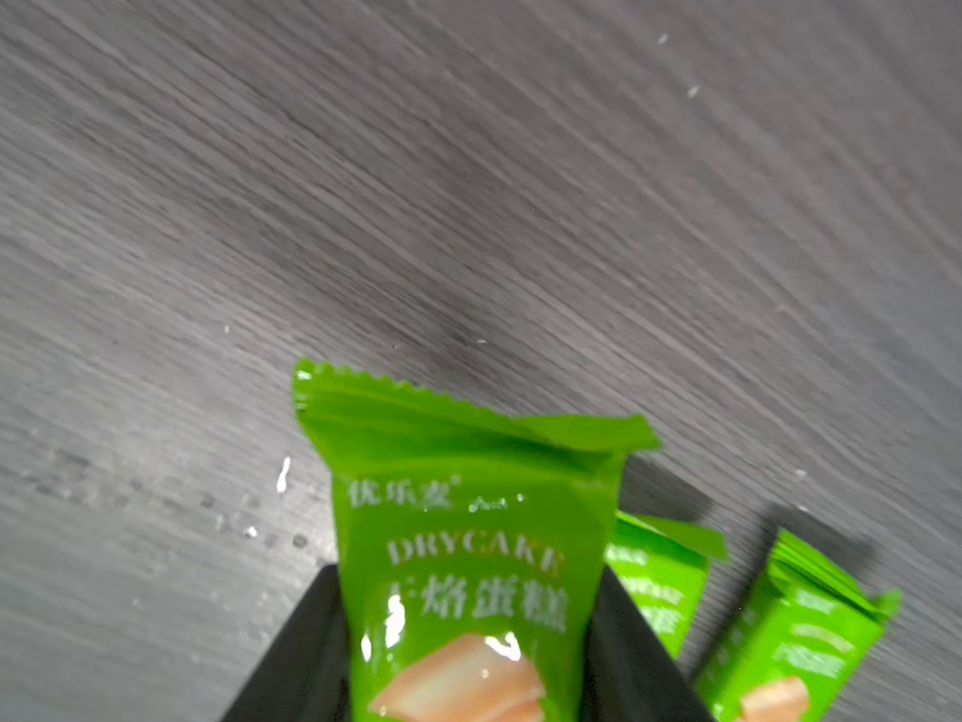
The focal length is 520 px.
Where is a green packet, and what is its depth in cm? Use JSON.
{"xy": [807, 626], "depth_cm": 16.0}
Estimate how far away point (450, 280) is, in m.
0.135
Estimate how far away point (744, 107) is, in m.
0.138
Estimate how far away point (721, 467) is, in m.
0.161
